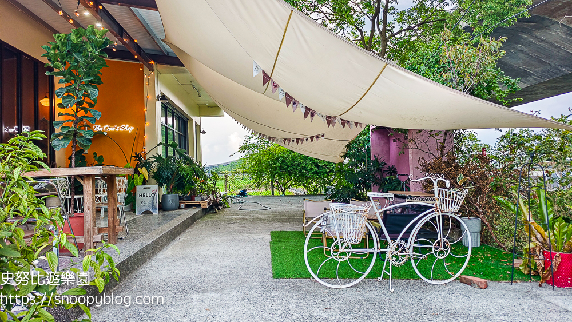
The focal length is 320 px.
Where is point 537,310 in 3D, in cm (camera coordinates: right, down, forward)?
(169, 100, 218)

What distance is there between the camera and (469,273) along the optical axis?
2965mm

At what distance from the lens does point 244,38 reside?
103 inches

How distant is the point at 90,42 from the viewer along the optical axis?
2768mm

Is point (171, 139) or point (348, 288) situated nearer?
point (348, 288)

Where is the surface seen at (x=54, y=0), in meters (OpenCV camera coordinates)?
(-3.50, -2.42, 4.89)

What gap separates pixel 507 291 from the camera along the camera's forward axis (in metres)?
2.52

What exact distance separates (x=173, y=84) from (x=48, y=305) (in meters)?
8.24

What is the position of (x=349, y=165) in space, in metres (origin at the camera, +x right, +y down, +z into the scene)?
(1.34, 0.08, 6.87)

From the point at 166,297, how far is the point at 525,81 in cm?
1049

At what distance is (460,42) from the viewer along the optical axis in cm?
472

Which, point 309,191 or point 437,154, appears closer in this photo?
point 437,154

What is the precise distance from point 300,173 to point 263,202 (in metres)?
2.15

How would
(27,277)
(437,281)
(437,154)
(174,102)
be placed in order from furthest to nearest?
(174,102), (437,154), (437,281), (27,277)

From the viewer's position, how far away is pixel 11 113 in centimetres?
477

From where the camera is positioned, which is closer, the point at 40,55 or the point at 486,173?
the point at 486,173

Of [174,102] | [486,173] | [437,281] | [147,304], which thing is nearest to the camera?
[147,304]

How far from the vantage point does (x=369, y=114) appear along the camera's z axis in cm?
324

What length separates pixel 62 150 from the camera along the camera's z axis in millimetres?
6266

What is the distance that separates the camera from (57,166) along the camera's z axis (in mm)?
5875

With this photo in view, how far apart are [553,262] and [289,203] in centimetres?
736

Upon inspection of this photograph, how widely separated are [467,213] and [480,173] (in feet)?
1.69

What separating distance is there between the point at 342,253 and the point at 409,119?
64.4 inches
